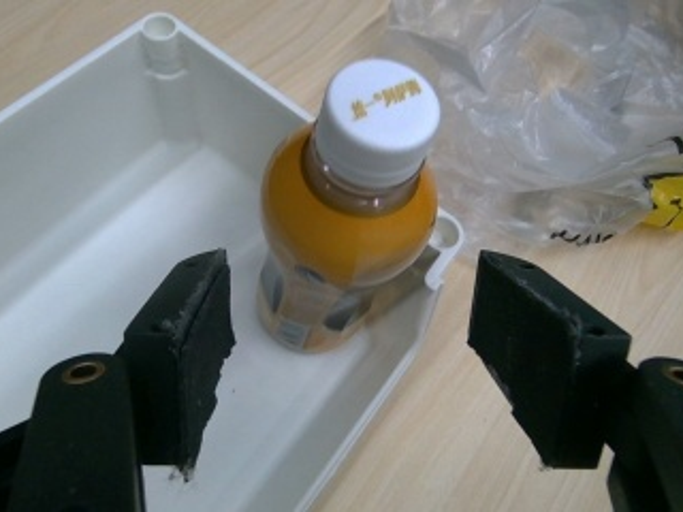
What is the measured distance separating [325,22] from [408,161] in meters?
0.287

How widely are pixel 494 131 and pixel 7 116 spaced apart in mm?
226

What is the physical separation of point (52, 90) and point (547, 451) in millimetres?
235

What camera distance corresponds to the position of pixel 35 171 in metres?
0.221

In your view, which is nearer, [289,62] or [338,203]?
[338,203]

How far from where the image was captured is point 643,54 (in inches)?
13.84

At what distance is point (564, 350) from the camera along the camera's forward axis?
2.91 inches

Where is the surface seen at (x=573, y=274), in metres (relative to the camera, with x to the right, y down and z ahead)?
(0.146, 0.012, 0.303)

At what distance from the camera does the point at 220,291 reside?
0.293 ft

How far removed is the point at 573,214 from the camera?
11.13 inches

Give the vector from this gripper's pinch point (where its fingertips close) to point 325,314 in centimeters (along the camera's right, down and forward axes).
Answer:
(-0.9, 1.7, 8.3)

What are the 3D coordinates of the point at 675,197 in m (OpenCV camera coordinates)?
(0.201, -0.035, 0.291)

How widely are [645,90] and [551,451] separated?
12.71 inches

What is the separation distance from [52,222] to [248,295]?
0.118 metres

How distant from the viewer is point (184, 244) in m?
0.266

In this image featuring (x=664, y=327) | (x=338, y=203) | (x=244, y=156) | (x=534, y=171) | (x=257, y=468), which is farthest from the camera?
(x=664, y=327)

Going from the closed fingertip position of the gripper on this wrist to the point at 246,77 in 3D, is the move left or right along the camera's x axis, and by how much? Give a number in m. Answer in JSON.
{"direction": "left", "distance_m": 0.049}

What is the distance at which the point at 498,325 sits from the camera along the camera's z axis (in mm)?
93

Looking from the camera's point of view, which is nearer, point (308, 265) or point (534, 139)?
point (308, 265)

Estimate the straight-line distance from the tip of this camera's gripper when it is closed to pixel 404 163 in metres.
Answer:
0.033

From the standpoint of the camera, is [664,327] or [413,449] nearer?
[413,449]

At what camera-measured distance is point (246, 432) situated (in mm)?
235

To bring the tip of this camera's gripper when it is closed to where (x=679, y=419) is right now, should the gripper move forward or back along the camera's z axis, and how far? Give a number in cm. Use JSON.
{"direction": "back", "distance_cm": 5.5}

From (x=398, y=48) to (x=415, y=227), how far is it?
0.175 meters

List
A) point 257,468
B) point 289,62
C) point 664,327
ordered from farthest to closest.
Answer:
1. point 289,62
2. point 664,327
3. point 257,468

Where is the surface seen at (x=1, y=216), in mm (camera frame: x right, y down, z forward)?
(-170, -20, 220)

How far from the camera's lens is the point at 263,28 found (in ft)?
1.124
